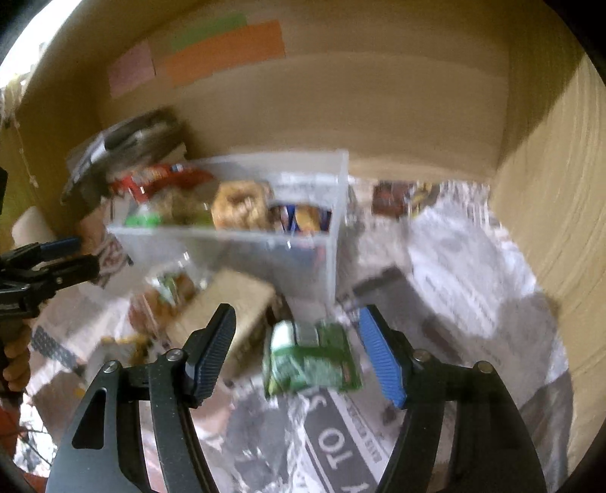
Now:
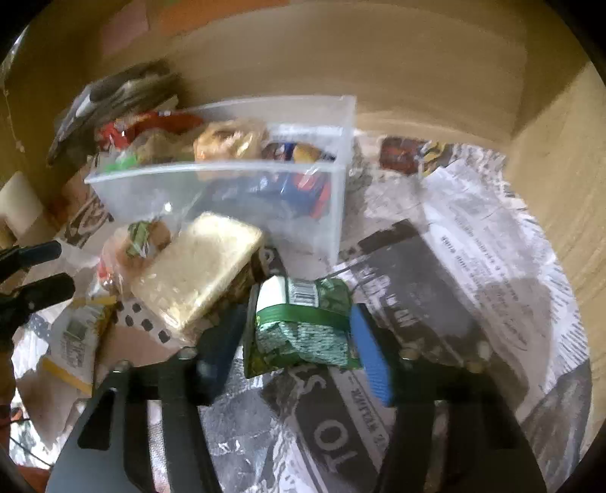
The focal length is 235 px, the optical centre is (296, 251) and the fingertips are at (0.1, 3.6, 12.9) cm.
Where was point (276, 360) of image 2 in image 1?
[288, 385]
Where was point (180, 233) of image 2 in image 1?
[203, 284]
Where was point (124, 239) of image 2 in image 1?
[152, 287]
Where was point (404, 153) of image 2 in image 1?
[394, 197]
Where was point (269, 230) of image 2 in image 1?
[277, 281]
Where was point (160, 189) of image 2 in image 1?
[183, 245]
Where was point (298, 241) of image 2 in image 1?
[301, 289]
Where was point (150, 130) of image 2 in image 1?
[168, 188]
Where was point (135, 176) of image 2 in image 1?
[158, 233]
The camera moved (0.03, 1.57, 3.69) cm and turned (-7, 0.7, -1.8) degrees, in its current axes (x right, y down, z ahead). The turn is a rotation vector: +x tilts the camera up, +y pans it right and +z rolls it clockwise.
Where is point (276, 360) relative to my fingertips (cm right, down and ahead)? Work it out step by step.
Match in image 1: (288, 385)
Lens distortion: too large to triangulate
Estimated depth ≈ 10.1 cm
Right of the camera ≈ -0.9 cm
Down from the camera ≈ 5.1 cm
From the fingertips = (right, down, depth) - fingertips = (-0.9, 5.1, 10.1) - (0.1, 3.6, 12.9) = (-1.0, 1.5, -2.8) cm
Would the fingertips close on that exact spot? maybe
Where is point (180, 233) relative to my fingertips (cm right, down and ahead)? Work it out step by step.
Match in image 1: (203, 284)
Lens distortion: too large to triangulate
Estimated depth ≈ 14.0 cm
Right of the camera ≈ -7.6 cm
Down from the camera ≈ -1.2 cm
From the fingertips = (right, down, depth) - fingertips = (-7.6, -1.2, 14.0) - (0.1, 3.6, 12.9) = (-7.7, -4.8, 1.1) cm
Would the fingertips close on that exact spot? no
